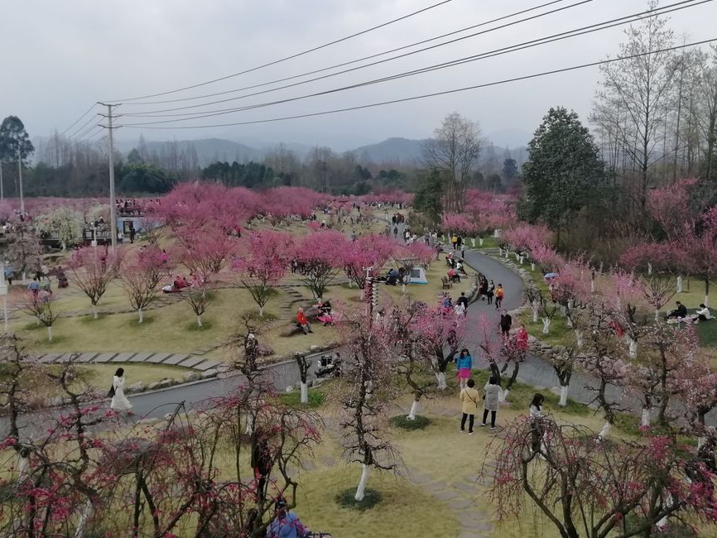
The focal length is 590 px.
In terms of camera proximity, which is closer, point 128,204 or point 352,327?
point 352,327

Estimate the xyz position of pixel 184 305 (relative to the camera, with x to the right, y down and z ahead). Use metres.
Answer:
(-7.17, 1.51, 24.29)

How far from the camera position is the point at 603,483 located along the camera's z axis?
6.47m

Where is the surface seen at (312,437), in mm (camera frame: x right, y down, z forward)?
(-638, 2333, 8230)

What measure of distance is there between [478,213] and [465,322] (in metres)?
40.4

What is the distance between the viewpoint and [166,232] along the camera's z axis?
4479cm

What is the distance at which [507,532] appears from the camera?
893 centimetres

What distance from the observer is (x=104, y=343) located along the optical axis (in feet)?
68.5

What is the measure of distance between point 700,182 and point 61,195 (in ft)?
245

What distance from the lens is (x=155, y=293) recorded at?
2579cm

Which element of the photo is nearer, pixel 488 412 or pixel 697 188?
pixel 488 412

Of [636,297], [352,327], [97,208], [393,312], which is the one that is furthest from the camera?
[97,208]

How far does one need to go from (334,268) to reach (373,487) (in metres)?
20.8

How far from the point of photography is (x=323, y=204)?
2818 inches

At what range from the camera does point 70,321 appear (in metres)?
23.3

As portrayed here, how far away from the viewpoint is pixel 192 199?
47033mm

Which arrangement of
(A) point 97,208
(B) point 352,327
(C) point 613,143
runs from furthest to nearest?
1. (A) point 97,208
2. (C) point 613,143
3. (B) point 352,327

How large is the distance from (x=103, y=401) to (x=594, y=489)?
27.5 feet

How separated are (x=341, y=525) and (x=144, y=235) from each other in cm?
4337

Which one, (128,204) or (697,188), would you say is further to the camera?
(128,204)

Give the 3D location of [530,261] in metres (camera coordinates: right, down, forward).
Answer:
(11.09, -0.46, 38.33)

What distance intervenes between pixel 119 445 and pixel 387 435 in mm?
6863

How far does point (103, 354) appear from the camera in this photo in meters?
19.7
